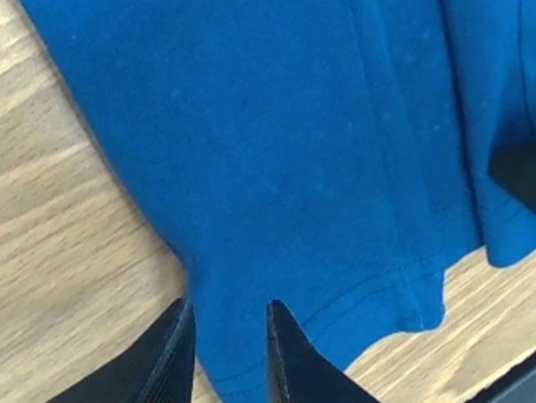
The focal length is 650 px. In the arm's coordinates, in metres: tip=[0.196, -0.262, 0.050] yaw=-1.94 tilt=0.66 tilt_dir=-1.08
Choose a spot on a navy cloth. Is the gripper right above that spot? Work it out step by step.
Navy cloth: pixel (300, 24)
Spot straight below the gripper: (175, 259)
Error right in the image ≈ 0.037 m
Error up in the image ≈ 0.058 m
Image right, in the arm's axes = (cos(yaw), sin(yaw)) = (cos(-1.94), sin(-1.94)) = (-0.361, -0.933)
Image up, in the arm's axes = (-sin(yaw), cos(yaw)) = (0.933, -0.361)
Move = error right * image right + error up * image up = 0.037 * (-0.361, -0.933) + 0.058 * (0.933, -0.361) = (0.041, -0.055) m
Target = tip + move = (0.196, -0.262) + (0.041, -0.055) = (0.237, -0.317) m
Distance to move = sqrt(0.041^2 + (-0.055)^2) = 0.069 m
Lined up (within 0.02 m)? 0.069 >= 0.02, so no
